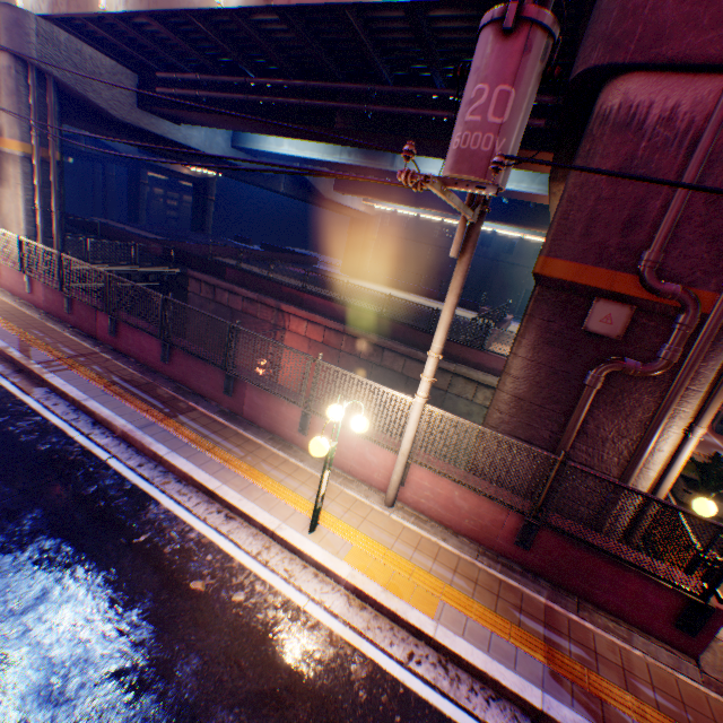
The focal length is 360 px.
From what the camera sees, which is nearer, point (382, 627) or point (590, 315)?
point (382, 627)

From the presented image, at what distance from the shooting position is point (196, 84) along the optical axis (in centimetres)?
1448

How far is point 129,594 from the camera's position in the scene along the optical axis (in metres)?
4.64

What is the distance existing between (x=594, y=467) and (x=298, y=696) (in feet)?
19.9

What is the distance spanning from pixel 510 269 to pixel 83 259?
42.3 m

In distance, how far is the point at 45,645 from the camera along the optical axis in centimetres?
396

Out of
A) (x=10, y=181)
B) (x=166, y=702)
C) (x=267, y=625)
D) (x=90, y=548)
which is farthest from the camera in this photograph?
(x=10, y=181)

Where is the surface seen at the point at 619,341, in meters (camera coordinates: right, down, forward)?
(4.47, -0.34, 6.26)

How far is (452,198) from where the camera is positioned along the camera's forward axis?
154 inches

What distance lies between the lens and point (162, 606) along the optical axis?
4.60 meters

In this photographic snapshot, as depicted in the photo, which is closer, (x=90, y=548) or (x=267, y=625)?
(x=267, y=625)

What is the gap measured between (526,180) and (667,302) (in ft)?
36.0

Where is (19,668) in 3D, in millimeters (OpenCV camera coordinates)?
(-3532, 3170, 3736)

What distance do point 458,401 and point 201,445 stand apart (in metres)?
12.5

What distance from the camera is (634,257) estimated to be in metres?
5.90

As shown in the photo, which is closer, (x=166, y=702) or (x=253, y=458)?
(x=166, y=702)

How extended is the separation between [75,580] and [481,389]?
1502 cm

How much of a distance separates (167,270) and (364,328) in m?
13.7

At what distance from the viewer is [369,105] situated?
11.2m

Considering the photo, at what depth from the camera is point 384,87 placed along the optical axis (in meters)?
10.9

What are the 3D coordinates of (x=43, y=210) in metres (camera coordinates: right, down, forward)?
(-12.98, -6.15, 14.75)

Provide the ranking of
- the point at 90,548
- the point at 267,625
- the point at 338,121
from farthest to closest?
the point at 338,121, the point at 90,548, the point at 267,625

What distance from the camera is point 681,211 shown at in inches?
218
